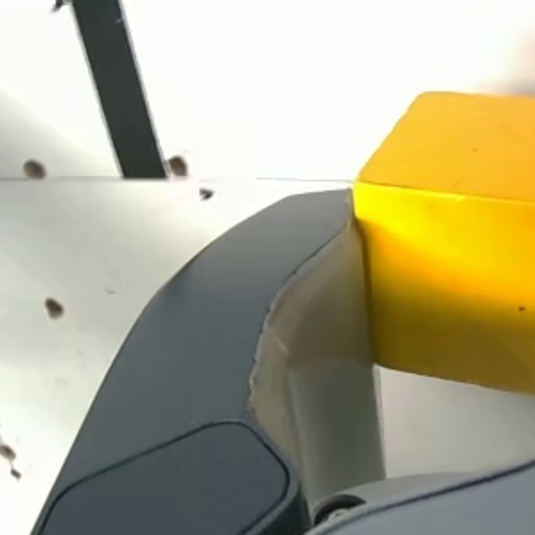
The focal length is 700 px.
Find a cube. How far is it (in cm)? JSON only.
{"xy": [491, 237], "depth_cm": 10.6}
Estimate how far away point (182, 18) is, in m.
0.227
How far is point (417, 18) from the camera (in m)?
0.207
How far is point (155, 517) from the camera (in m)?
0.067
